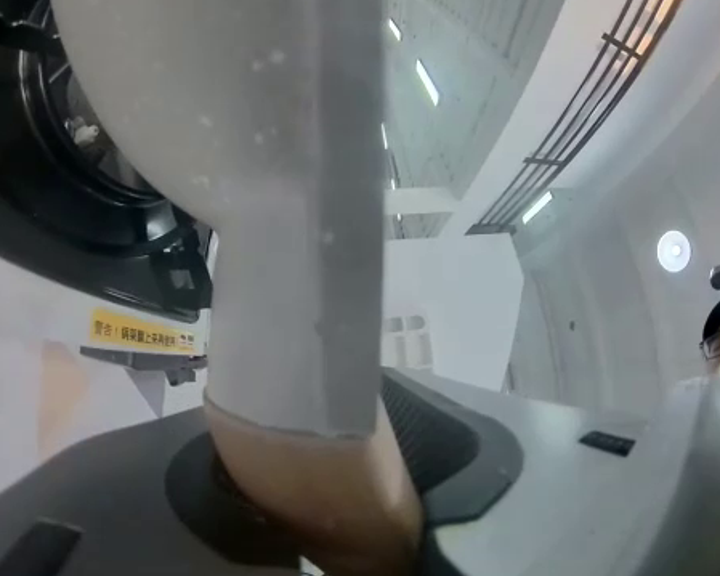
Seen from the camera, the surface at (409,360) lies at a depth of 2.96 metres.
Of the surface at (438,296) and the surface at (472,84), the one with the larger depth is the surface at (438,296).
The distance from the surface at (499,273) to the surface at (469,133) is 2.07 metres.
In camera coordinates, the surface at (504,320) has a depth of 3.16 metres.
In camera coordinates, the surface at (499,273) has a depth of 3.41 metres.
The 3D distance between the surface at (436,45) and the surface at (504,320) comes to 3.81 metres.
